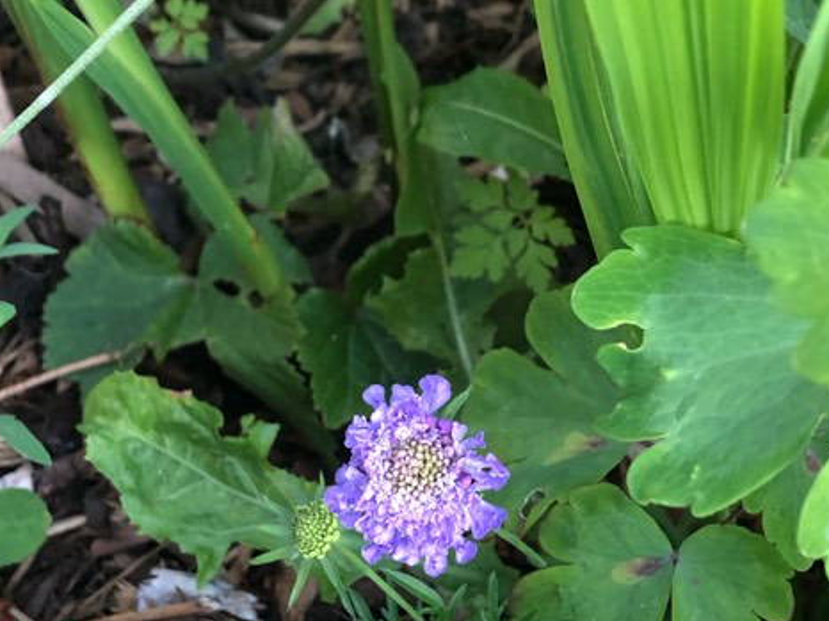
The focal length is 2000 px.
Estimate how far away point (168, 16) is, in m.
0.620
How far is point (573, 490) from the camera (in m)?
0.455
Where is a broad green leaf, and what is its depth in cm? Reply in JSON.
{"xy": [575, 68], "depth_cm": 41.4}
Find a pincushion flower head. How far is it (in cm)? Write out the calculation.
Position in the image: (417, 479)
Edges: (378, 385), (443, 570)
Span in pixels = √((443 − 378)² + (570 − 385)²) = 196 px
Physical span ≈ 4.1 cm
Distance from the camera = focal length × physical span ÷ span in pixels = 2000 × 4.1 ÷ 196 = 41.8 cm
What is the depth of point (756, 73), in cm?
37.3
